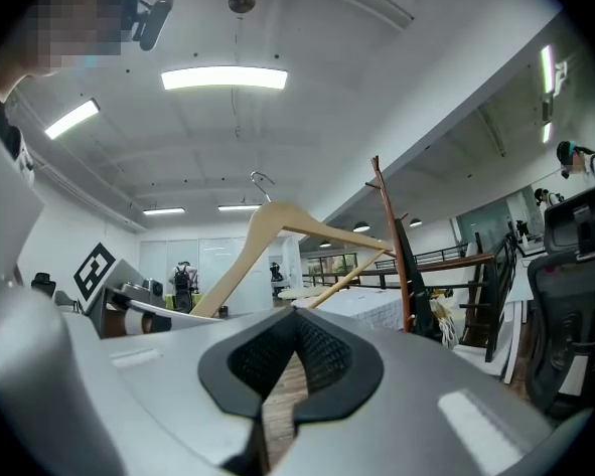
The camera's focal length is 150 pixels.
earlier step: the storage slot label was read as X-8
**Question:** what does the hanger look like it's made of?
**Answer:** it looks like it's made of light-coloured wood with a metal hook.

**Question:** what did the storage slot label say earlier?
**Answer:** the storage slot label said X-8.

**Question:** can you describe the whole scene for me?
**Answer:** a gripper with dark textured pads is in the foreground, with a clothes hanger just beyond it. behind that is a big white room with bright ceiling lights, a wooden pole stand and a black office chair on the right. part of a person shows at the top left, and there's a black and white square marker on the left.

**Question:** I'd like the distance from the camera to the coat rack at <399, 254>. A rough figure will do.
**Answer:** about 0.7 m

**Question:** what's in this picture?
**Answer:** a wide-angle view from a gripper of a wooden clothes hanger in a bright, white-walled workspace with office chairs and equipment around.

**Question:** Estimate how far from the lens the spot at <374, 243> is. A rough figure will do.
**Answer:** about 0.3 m

